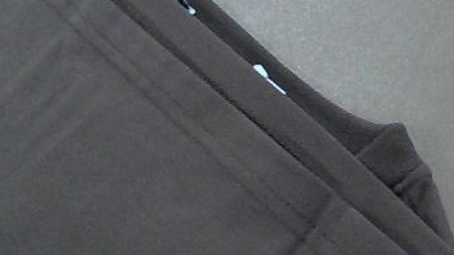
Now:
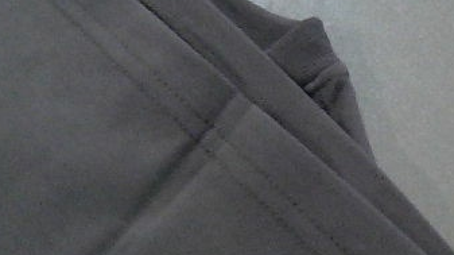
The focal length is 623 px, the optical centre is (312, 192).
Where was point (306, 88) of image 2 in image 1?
[395, 189]
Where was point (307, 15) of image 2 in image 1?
[390, 118]
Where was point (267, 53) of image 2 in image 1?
[359, 158]
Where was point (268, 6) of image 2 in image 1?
[354, 110]
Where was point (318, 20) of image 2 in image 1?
[402, 125]
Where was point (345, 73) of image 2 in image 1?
[429, 174]
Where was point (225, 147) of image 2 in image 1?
[326, 244]
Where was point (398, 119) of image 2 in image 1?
out of view
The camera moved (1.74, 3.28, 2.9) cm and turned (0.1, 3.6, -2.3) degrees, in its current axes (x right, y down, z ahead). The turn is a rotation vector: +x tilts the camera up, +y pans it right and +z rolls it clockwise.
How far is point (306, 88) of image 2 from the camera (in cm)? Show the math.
Match in image 1: (395, 189)
Lens distortion: small
Corrected for the turn = (395, 189) rotated by (-0.1, -3.6, 2.3) degrees = (355, 193)
Shift in y = 193 - 88 = 105 px
Pixels from centre = 193 - 192 = 1 px
Depth = (focal length * move down - pixels from centre * move ahead) / shift = (623 * 3.28 - 1 * 2.9) / 105 = (2043.44 - 2.9) / 105 = 2040.54 / 105 = 19.4 cm
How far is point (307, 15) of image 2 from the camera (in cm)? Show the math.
Match in image 1: (390, 118)
Lens distortion: small
Corrected for the turn = (390, 118) rotated by (-0.1, -3.6, 2.3) degrees = (353, 122)
Shift in y = 122 - 15 = 107 px
Pixels from centre = 122 - 192 = -70 px
Depth = (focal length * move down - pixels from centre * move ahead) / shift = (623 * 3.28 - (-70) * 2.9) / 107 = (2043.44 - (-203)) / 107 = 2246.44 / 107 = 21.0 cm
